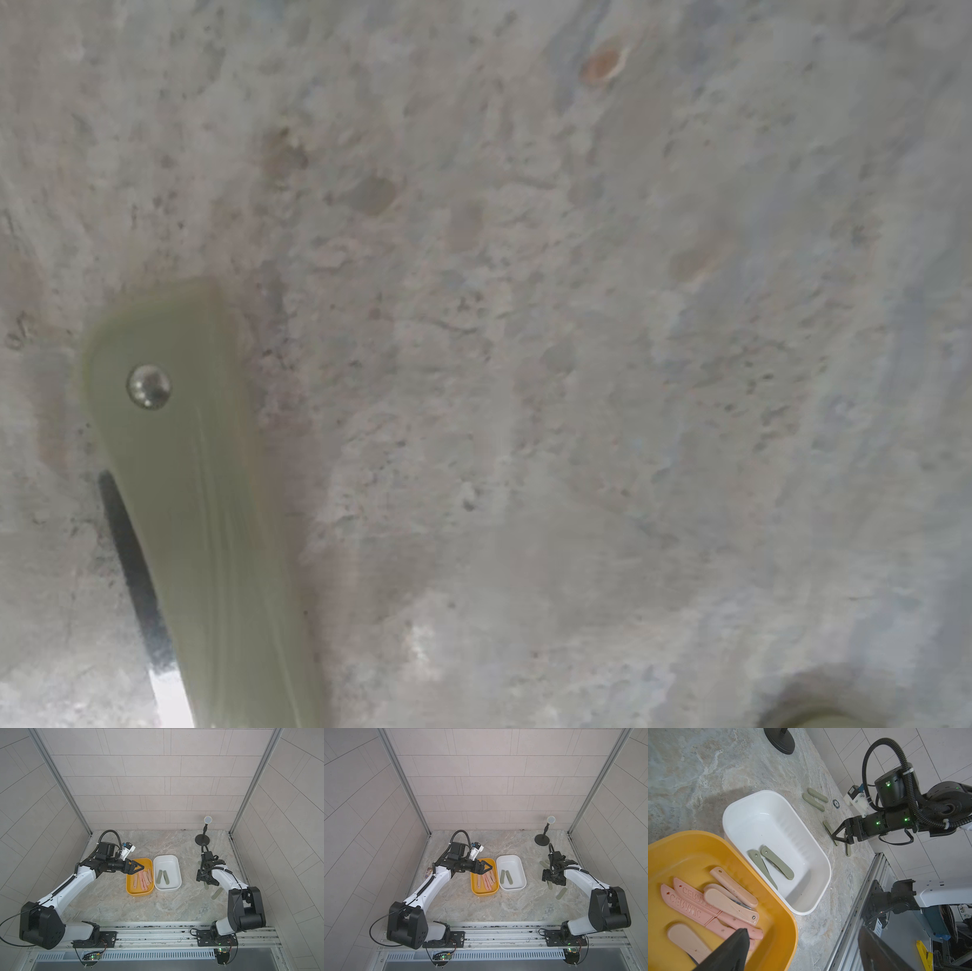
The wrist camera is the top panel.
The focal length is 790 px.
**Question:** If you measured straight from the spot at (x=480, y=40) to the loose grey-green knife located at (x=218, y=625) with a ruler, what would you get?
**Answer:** 8.3 centimetres

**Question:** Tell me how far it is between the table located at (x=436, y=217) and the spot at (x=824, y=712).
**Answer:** 10.0 centimetres

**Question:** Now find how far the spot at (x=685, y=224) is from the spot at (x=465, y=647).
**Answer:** 6.6 centimetres

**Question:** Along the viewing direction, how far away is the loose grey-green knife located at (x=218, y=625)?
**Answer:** 10.7 centimetres

